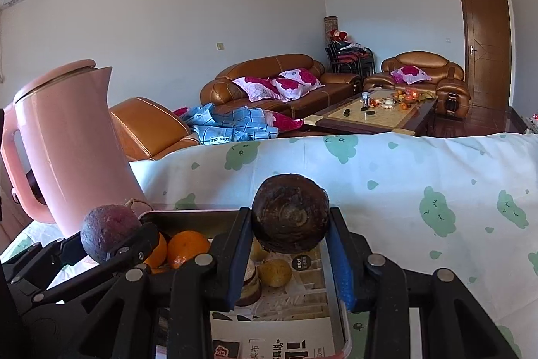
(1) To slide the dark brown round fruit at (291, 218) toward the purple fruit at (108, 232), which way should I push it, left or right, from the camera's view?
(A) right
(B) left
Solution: B
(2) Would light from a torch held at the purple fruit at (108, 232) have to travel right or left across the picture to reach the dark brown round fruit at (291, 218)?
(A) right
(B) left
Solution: A
